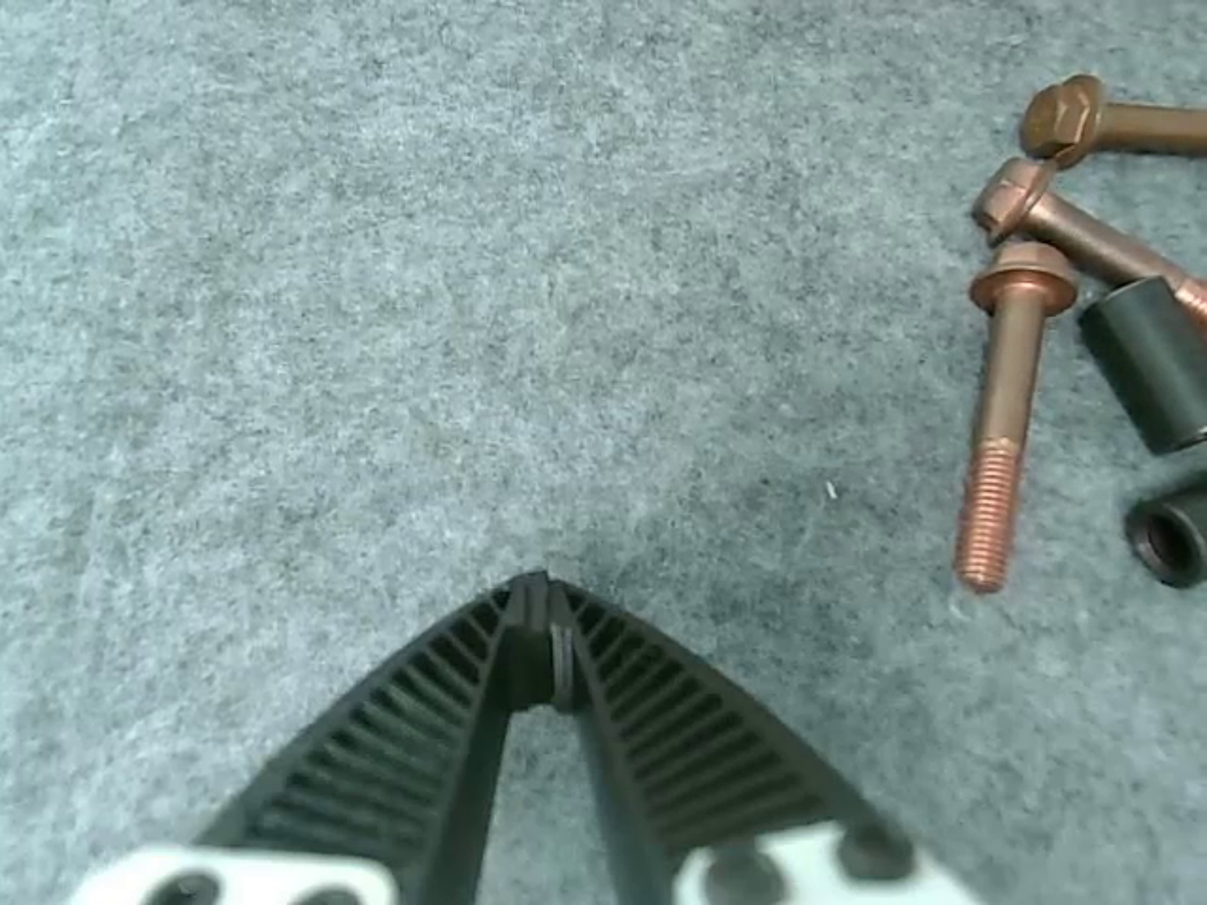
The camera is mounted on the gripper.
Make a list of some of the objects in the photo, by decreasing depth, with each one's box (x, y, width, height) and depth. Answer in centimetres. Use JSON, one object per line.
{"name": "copper flange bolt", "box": [1020, 74, 187, 96], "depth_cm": 19.8}
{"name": "copper flange bolt", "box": [973, 158, 234, 170], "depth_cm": 18.9}
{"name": "copper flange bolt", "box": [956, 241, 121, 351], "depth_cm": 18.1}

